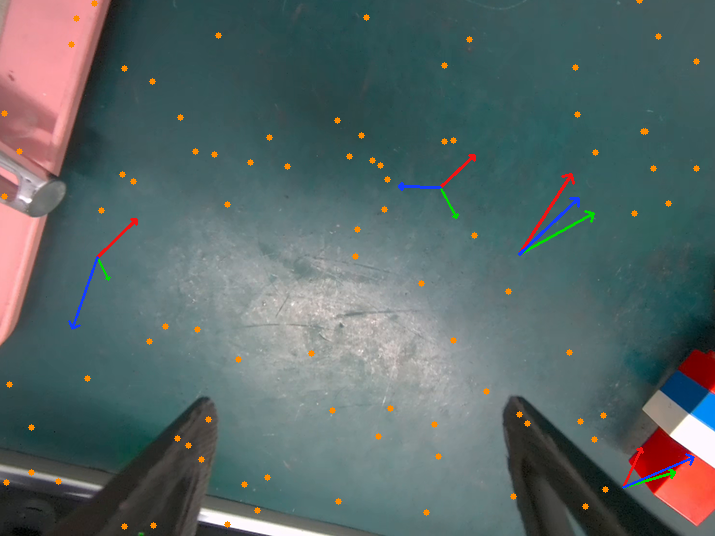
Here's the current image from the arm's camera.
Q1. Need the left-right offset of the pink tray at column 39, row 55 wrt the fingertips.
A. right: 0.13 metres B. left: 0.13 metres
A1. B. left: 0.13 metres

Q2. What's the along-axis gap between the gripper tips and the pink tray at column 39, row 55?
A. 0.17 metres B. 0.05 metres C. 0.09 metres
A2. C. 0.09 metres

